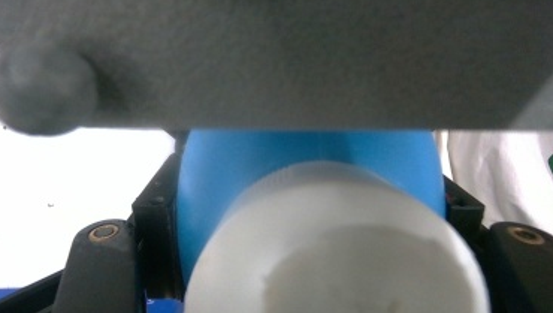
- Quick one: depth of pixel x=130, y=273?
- 6.7 cm
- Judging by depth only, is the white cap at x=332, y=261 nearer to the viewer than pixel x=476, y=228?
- yes
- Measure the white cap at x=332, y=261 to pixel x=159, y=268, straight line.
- 4.9 cm
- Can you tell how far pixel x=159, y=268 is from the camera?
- 8.5 cm
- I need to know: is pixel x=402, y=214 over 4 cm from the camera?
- yes
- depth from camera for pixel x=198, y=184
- 8.5 cm
